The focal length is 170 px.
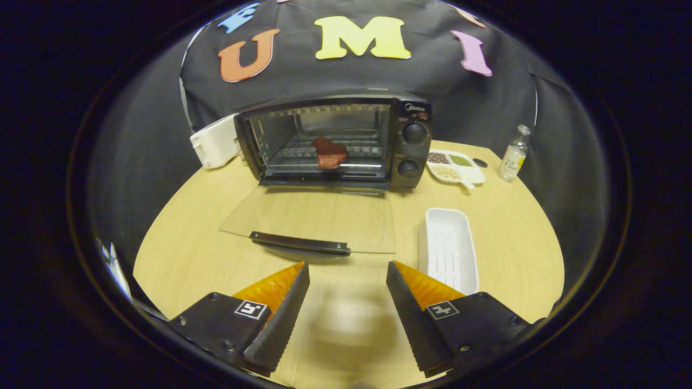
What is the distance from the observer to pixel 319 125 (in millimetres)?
471

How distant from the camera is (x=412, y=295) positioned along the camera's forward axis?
0.09m

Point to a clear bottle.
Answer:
[513,154]

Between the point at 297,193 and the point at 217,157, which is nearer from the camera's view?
the point at 297,193

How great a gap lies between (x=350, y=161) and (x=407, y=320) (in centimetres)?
31.5

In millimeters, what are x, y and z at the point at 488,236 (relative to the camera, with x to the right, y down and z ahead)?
(239, 79, 223)

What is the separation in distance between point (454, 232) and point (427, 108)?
218 mm

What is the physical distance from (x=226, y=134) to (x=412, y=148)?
1.872 feet

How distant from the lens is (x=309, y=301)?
6.73 inches

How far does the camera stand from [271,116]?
9.86 inches

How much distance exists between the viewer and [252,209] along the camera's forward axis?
31.2 centimetres

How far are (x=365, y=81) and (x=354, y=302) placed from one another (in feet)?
2.40

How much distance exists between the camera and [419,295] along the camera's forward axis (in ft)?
0.28

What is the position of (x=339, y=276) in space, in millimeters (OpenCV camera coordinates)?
(-15, 117, 202)

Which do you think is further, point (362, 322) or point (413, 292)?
point (362, 322)

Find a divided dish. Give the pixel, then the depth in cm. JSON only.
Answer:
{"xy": [455, 166], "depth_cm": 38.0}

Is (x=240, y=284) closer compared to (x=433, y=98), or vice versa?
(x=240, y=284)

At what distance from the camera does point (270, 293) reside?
87 mm

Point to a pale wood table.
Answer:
[189, 243]

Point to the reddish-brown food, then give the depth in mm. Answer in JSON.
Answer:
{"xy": [328, 153], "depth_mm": 329}

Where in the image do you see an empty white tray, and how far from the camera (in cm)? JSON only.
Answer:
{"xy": [447, 248], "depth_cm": 21.3}

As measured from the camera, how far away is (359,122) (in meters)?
0.46

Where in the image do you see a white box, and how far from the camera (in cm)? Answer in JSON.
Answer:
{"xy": [215, 143], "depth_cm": 40.1}
